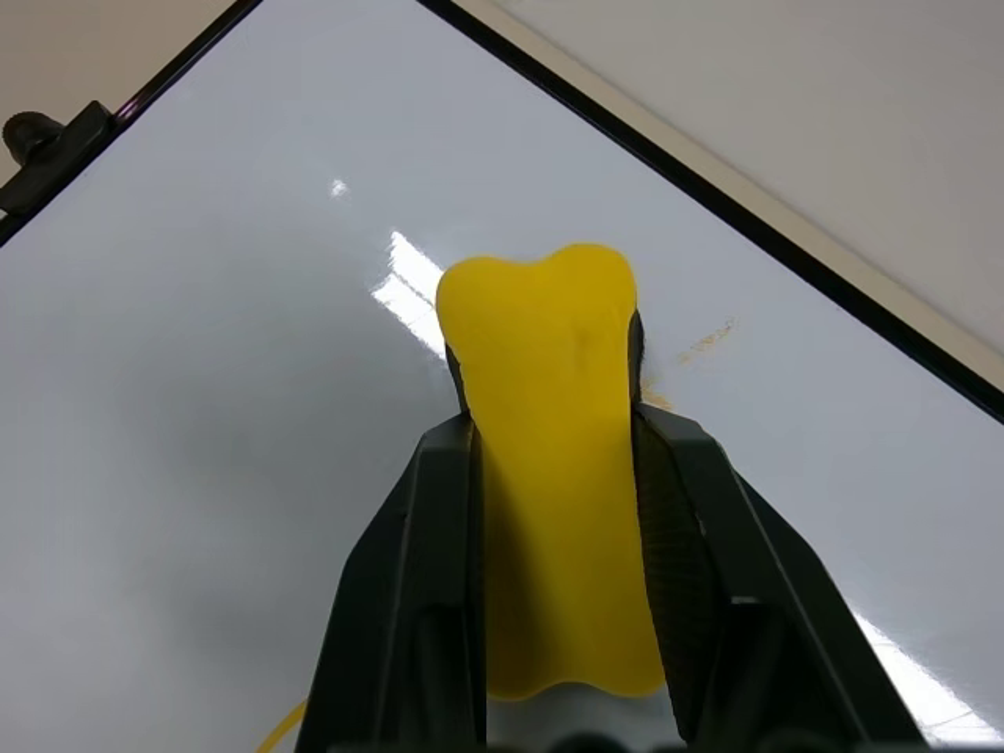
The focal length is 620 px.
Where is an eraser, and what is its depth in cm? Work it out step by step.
Pixel: (552, 472)
Edges: (534, 261), (564, 681)
Size in the image = √((564 − 534)² + (681 − 261)²) = 421 px
True size ≈ 6.5 cm
Distance = focal length × true size / size in the image = 620 × 6.5 / 421 = 9.6 cm
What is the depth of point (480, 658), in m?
0.069
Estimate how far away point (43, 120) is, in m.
0.135
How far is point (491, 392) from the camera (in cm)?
9.5
